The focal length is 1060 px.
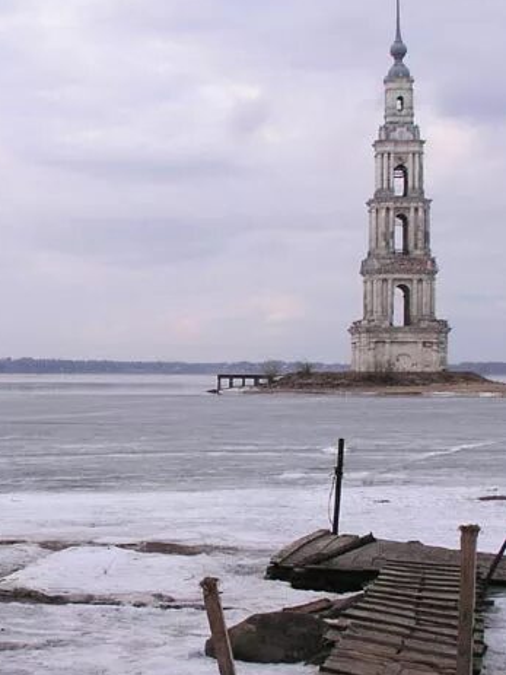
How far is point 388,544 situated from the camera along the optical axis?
48.9 ft

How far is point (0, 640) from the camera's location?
392 inches

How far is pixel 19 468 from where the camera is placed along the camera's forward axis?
2692cm

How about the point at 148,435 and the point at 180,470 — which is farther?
the point at 148,435

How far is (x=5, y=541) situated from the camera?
15.8m

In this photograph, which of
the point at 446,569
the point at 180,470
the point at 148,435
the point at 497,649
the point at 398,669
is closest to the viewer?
the point at 398,669

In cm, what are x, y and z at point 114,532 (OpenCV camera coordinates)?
(-220, 311, 1672)

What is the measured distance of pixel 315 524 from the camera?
18.1 metres

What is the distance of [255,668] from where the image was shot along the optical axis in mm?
9117

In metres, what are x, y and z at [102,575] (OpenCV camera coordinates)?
(-1.88, 2.99, 13.17)

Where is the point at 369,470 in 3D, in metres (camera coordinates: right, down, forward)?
(3.02, 3.44, 27.24)

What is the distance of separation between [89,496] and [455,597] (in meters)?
11.6

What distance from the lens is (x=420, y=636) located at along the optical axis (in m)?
9.27

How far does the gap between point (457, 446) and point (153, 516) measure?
61.1 ft

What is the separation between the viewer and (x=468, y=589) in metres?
6.35

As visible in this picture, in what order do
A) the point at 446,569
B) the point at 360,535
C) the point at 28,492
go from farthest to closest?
the point at 28,492 > the point at 360,535 > the point at 446,569

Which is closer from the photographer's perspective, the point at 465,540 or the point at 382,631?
the point at 465,540

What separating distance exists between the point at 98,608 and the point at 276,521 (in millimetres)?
7159

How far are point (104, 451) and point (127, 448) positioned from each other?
4.93 ft

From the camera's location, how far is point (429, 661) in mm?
8428

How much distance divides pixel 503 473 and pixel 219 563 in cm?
1395

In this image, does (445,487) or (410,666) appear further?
(445,487)

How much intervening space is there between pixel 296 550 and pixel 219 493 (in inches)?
301
